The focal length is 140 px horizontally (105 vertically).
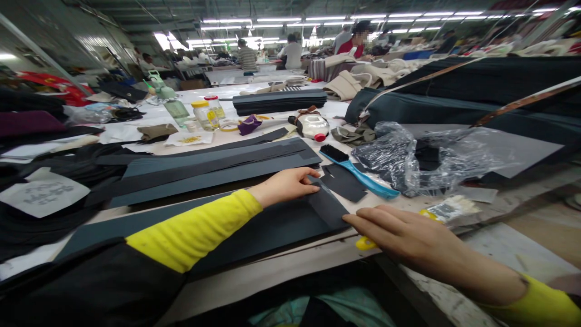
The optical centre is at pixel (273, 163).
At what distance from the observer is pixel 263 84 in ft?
4.66

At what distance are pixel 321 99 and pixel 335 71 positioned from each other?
0.78 m

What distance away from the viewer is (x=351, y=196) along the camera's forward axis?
0.973ft

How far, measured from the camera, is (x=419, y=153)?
346mm

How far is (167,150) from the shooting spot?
487 millimetres

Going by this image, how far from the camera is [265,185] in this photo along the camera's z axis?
0.19 m

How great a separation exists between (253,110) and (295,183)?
632mm

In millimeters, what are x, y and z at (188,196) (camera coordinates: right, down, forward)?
(-191, 97, 320)

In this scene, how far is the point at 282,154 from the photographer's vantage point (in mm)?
361

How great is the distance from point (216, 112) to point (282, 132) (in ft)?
1.28

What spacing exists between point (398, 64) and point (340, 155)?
1361 mm

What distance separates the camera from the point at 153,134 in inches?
22.57

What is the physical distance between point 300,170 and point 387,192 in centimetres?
19.9

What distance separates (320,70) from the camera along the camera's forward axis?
1355 millimetres

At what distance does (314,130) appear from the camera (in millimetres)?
441

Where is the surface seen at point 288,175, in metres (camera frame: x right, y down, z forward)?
(0.021, 0.022, 0.209)

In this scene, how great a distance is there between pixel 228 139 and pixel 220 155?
0.643ft

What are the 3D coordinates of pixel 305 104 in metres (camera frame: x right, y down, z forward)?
(0.155, -0.391, 0.700)
